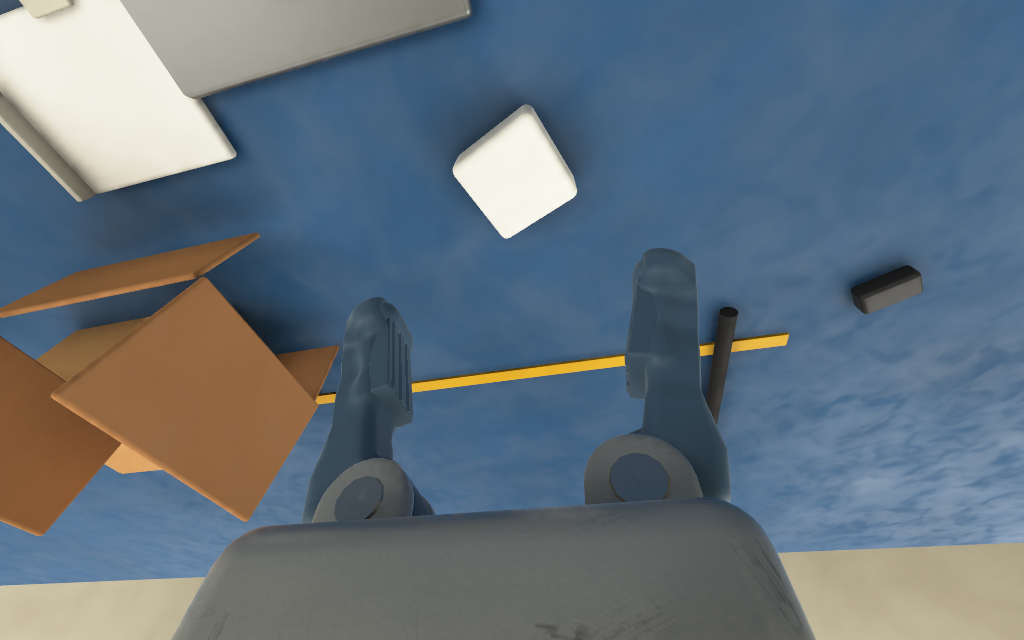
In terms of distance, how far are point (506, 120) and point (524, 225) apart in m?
0.054

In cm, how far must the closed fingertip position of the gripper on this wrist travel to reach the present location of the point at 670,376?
5.8

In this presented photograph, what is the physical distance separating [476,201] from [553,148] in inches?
1.90

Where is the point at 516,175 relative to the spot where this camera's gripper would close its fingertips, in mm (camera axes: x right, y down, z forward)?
(2, -69, 74)

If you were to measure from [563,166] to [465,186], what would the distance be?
5.2 centimetres

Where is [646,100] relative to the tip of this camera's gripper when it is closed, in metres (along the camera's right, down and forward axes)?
(0.068, -0.106, 0.072)

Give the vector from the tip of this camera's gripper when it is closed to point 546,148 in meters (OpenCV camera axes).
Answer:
(0.016, -0.079, 0.065)

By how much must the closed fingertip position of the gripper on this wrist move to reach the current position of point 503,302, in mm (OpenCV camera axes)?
(-7, -7, 158)

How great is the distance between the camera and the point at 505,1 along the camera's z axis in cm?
17.2

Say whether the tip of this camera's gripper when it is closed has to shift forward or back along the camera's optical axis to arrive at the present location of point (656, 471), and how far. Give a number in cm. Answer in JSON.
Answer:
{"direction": "back", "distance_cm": 6.2}

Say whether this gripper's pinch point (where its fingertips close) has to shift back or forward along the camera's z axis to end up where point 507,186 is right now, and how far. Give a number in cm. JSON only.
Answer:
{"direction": "forward", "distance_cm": 7.7}

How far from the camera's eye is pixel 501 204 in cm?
20.7

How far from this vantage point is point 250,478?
201mm

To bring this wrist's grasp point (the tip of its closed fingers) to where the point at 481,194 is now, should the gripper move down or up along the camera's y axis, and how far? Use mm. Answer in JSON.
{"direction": "up", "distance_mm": 61}

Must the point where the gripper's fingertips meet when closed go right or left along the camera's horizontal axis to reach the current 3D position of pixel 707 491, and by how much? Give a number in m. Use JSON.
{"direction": "right", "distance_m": 0.030}

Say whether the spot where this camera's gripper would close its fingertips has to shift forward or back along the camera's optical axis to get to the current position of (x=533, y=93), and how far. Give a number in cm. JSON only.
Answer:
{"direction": "forward", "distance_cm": 7.1}

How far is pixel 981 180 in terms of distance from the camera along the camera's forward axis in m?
0.214

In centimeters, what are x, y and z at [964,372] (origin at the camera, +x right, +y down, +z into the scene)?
(37.1, 4.3, 31.1)

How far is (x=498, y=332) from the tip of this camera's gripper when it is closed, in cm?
17.9

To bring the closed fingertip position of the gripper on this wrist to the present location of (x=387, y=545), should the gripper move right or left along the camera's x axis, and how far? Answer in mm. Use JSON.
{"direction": "left", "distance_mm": 16}
